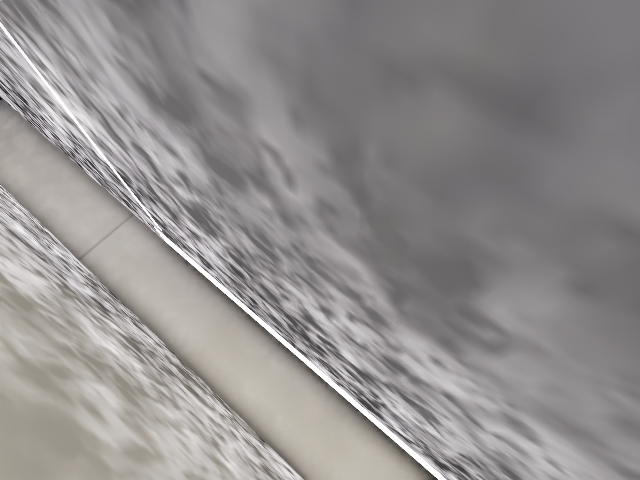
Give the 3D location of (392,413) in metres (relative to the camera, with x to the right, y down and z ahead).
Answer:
(0.085, 0.204, 0.456)

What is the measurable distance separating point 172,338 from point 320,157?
68.0 centimetres

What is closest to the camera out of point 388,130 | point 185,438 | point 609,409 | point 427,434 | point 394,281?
point 388,130

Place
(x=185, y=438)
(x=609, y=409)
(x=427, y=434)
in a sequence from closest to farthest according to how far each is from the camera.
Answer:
1. (x=609, y=409)
2. (x=185, y=438)
3. (x=427, y=434)

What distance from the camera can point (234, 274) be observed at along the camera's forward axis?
492 millimetres

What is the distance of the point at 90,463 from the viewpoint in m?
0.164

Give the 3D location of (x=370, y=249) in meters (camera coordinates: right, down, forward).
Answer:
(0.022, 0.004, 0.169)

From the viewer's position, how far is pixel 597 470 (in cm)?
17.8

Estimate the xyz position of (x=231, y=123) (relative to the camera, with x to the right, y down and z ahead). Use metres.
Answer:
(-0.039, -0.051, 0.170)

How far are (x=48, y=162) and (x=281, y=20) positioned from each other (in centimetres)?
100.3

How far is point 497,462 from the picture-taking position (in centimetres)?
29.2

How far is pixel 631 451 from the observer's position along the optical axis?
0.145 m

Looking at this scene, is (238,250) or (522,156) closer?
(522,156)

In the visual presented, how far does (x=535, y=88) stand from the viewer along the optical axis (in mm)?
71

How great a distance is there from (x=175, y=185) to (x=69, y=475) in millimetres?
241

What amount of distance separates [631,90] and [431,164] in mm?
47

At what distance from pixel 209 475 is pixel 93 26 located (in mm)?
287

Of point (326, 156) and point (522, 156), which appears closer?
point (522, 156)

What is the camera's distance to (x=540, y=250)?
0.329 ft

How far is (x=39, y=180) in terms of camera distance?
86.6 cm

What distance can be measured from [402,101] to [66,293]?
447 mm

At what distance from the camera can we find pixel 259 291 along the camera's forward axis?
45.7 cm

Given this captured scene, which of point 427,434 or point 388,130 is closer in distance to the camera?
point 388,130
